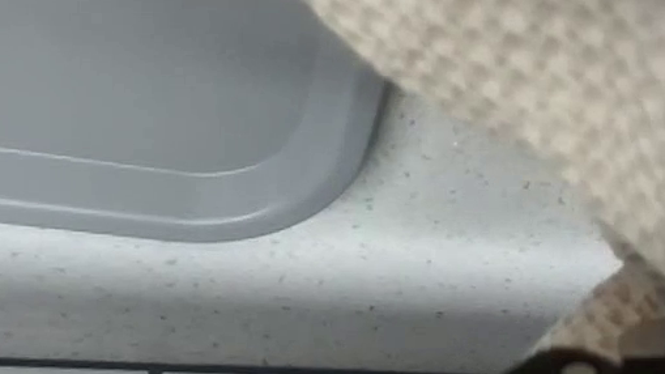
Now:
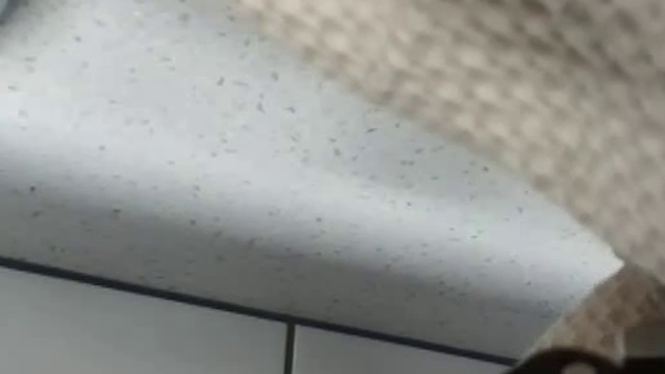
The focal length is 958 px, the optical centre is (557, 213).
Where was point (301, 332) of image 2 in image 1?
out of view
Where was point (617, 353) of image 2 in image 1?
on the gripper
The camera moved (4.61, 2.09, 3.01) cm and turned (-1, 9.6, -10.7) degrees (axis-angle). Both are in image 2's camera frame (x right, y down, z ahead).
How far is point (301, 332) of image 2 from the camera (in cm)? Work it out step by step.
Same point in image 1: out of view, so can't triangulate
Depth ≈ 43.5 cm
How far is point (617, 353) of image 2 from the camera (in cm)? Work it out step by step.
Same point in image 1: it moves with the camera, so can't triangulate
Depth ≈ 13.9 cm
